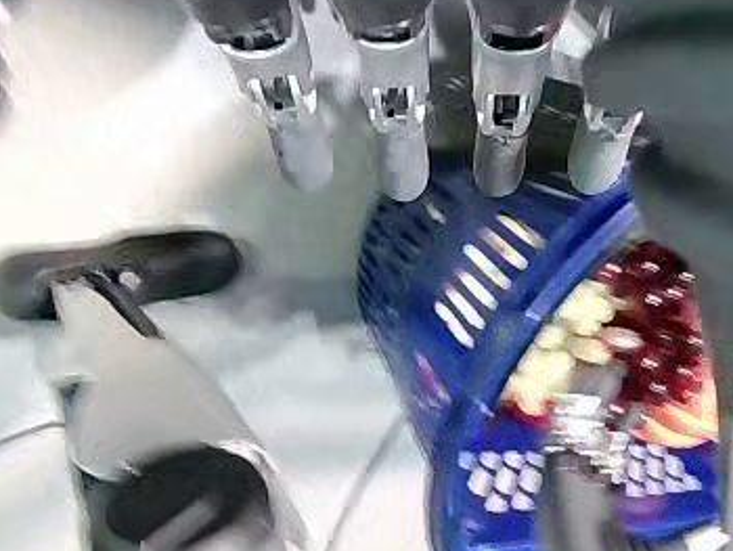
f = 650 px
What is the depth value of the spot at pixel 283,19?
Its depth is about 14.2 cm.
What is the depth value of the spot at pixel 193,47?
Its depth is about 57.6 cm.
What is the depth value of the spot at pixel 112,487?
Its depth is about 31.5 cm.
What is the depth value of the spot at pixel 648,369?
Its depth is about 53.7 cm.
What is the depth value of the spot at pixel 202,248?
Its depth is about 59.4 cm.
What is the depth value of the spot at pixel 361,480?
Its depth is about 83.6 cm.
